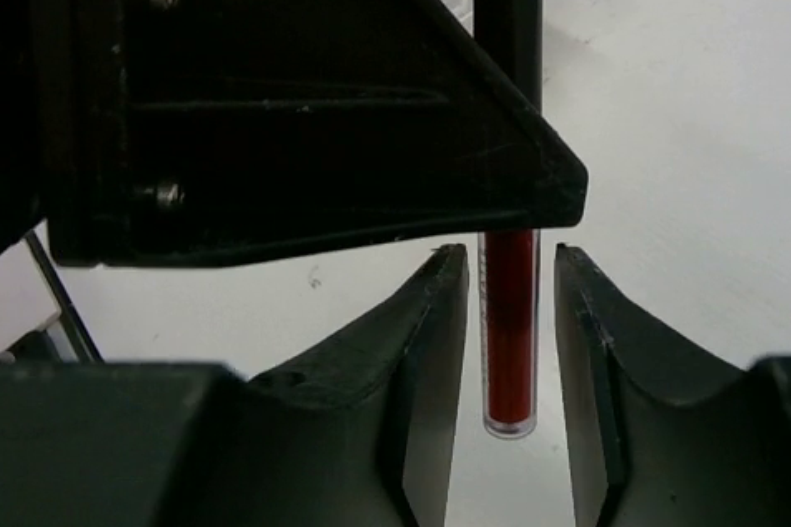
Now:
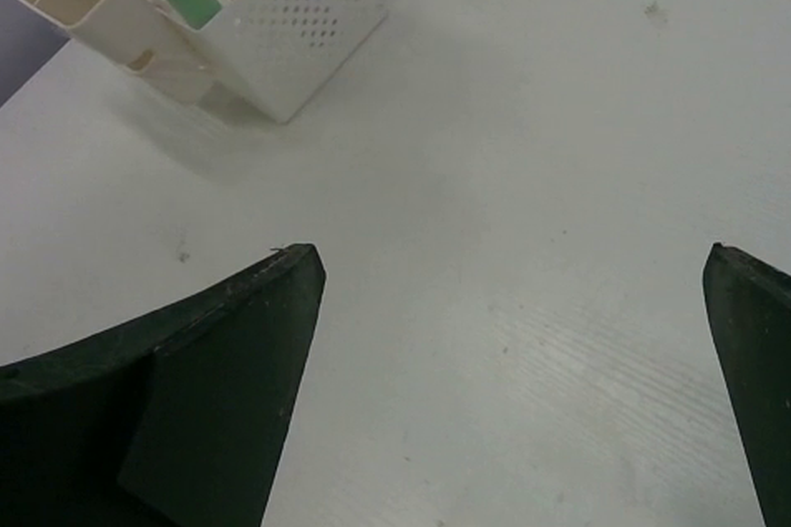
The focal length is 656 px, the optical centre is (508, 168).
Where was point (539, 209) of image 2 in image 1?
[683, 319]
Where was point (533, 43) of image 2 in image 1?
[695, 140]
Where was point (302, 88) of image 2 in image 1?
hidden
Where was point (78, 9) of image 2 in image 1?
hidden
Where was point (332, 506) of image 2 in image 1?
out of view
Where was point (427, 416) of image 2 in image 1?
[538, 513]
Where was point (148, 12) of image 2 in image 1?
hidden
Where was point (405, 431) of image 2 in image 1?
[514, 523]
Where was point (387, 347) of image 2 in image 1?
hidden
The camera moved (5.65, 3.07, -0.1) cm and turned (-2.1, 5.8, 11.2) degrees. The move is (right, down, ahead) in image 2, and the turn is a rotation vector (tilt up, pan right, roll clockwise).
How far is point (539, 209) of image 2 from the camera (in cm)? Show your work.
Match in image 1: (683, 319)
Lens distortion: small
Corrected for the turn = (683, 319) rotated by (2.1, -5.8, -11.2) degrees = (636, 262)
Disparity in x = 636 - 539 = 97 px
Pixels from centre = 636 - 508 = 128 px
Depth = (focal length * move right - pixels from centre * move ahead) / disparity = (656 * 5.65 - 128 * (-0.1)) / 97 = (3706.4 - (-12.8)) / 97 = 3719.2 / 97 = 38.3 cm
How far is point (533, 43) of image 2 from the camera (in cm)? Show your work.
Match in image 1: (695, 140)
Lens distortion: small
Corrected for the turn = (695, 140) rotated by (2.1, -5.8, -11.2) degrees = (615, 88)
Disparity in x = 615 - 533 = 82 px
Pixels from centre = 615 - 508 = 107 px
Depth = (focal length * move right - pixels from centre * move ahead) / disparity = (656 * 5.65 - 107 * (-0.1)) / 82 = (3706.4 - (-10.7)) / 82 = 3717.1 / 82 = 45.3 cm
